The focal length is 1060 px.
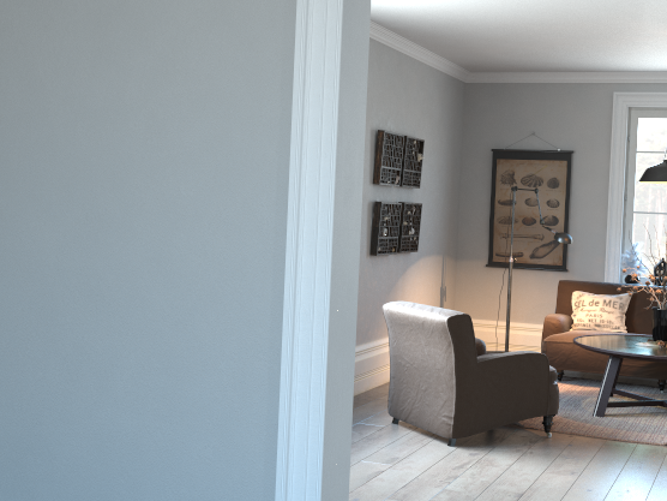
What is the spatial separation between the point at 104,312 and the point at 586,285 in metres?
6.65

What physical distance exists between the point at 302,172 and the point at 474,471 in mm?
3116

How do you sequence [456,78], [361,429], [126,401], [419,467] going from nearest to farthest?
[126,401] < [419,467] < [361,429] < [456,78]

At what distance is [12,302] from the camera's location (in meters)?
3.52

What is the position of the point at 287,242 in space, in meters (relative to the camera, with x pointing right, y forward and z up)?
(-0.13, 3.09, 0.02)

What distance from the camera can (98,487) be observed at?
11.2 ft

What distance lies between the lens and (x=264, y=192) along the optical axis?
3.16m

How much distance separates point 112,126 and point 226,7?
1.74ft

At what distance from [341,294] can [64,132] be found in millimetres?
1058

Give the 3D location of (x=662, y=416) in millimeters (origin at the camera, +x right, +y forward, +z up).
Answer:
(2328, 7490, -1170)

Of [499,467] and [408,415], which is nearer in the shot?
[499,467]

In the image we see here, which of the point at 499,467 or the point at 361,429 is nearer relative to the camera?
the point at 499,467

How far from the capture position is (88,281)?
3403 mm

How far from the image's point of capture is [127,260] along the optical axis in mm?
3345

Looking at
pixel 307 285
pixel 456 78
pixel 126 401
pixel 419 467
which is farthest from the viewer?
pixel 456 78

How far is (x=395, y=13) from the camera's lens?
24.0 ft

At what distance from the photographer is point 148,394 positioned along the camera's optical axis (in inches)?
131

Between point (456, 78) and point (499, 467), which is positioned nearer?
point (499, 467)

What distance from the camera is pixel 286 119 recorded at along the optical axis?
123 inches

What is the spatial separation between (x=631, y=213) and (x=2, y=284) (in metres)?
7.36

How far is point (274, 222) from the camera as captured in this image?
10.3 ft

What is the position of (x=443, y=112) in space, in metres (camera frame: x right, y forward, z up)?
(1.01, 9.70, 1.26)

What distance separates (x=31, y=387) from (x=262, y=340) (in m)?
0.85
